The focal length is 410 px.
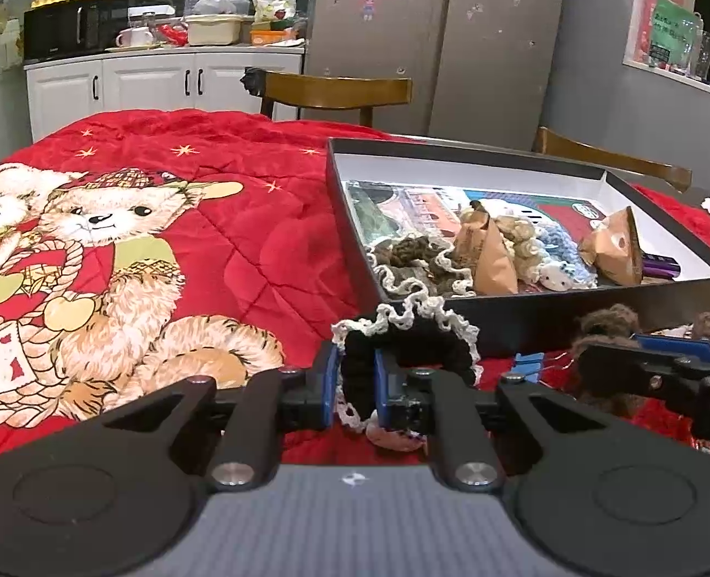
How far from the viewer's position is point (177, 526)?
0.154 feet

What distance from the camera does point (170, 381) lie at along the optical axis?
6.50 inches

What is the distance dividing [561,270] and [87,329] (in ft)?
0.91

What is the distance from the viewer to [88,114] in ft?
4.85

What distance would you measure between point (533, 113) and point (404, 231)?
147.0 cm

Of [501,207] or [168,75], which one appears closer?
[501,207]

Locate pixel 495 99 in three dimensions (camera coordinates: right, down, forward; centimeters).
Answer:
(53.1, -70.5, 137.4)

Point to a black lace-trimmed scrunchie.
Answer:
[406, 342]

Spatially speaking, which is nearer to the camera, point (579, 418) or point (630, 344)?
point (579, 418)

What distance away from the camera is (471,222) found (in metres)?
0.23

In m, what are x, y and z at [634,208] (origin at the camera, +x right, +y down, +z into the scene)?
(0.300, -0.080, 0.361)

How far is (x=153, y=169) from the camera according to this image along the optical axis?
13.89 inches

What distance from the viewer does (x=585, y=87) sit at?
122.4 cm

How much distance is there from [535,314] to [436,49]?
1370 millimetres

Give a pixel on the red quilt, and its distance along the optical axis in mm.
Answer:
(246, 251), 259 mm

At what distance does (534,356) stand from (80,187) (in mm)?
381

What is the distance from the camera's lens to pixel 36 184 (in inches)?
11.99

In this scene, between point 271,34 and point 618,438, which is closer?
point 618,438

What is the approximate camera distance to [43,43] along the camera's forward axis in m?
1.24
